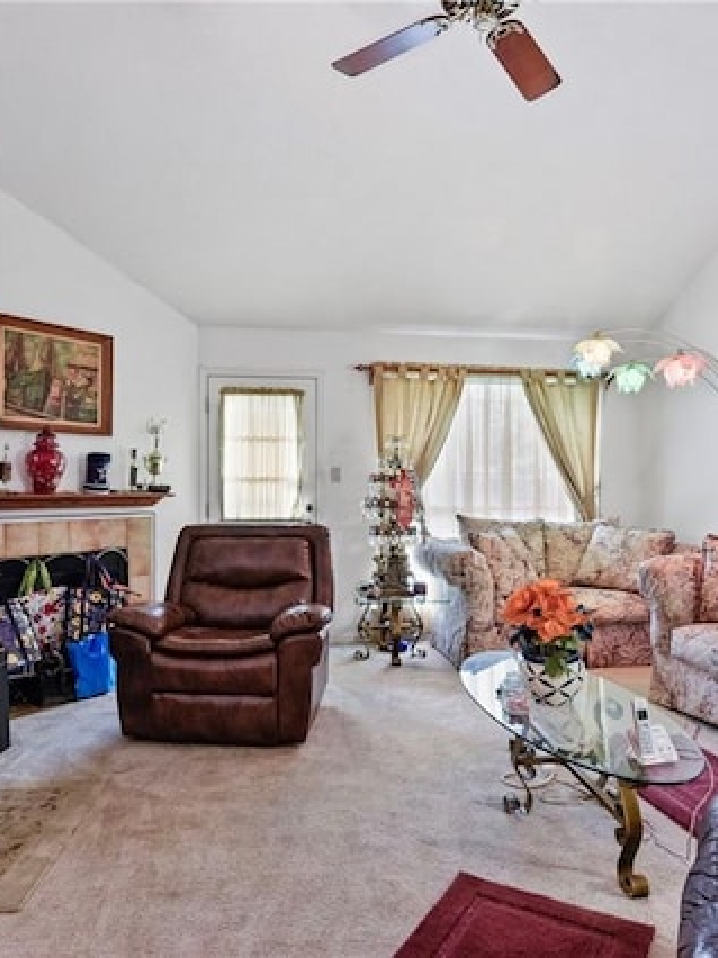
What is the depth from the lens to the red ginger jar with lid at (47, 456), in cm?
392.8
